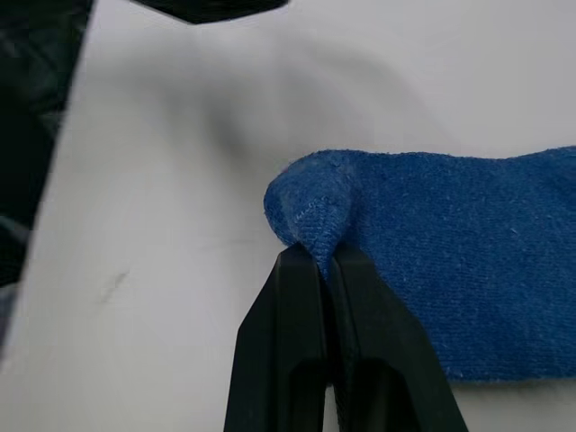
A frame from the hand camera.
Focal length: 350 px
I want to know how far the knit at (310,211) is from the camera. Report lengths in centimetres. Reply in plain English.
The range from the camera to the knit at (310,211) is 9.0 cm.

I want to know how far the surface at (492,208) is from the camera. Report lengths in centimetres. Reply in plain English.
The range from the camera to the surface at (492,208) is 11.8 cm.

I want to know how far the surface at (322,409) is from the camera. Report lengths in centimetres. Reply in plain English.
The range from the camera to the surface at (322,409) is 6.2 cm.

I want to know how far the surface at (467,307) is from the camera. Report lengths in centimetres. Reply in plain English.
The range from the camera to the surface at (467,307) is 9.9 cm.

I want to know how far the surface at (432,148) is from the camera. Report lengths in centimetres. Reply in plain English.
The range from the camera to the surface at (432,148) is 14.3 cm.

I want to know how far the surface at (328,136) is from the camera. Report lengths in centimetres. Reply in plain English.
The range from the camera to the surface at (328,136) is 16.2 cm.

